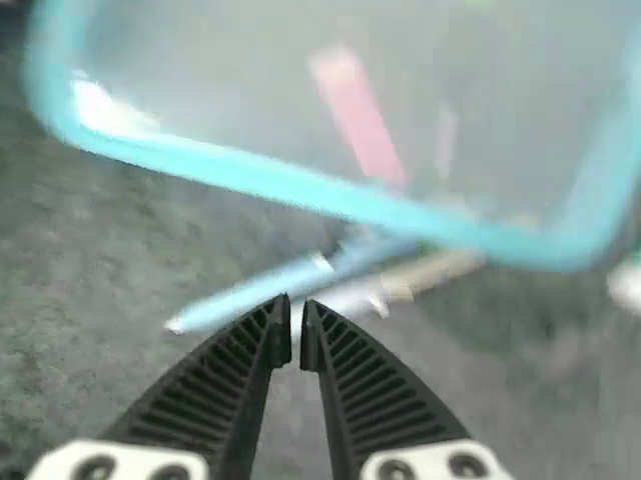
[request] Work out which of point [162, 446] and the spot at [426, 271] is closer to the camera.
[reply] Point [162, 446].
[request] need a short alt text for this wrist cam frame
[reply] Gripper above pens and a clear, blue-rimmed object
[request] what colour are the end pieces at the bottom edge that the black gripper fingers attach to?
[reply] They're white.
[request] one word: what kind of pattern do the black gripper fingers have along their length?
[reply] Ridged
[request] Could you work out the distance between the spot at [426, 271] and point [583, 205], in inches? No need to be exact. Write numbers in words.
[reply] Three inches.
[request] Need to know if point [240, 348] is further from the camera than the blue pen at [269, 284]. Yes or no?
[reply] No.
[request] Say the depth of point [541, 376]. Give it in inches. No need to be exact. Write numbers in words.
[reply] Nine inches.
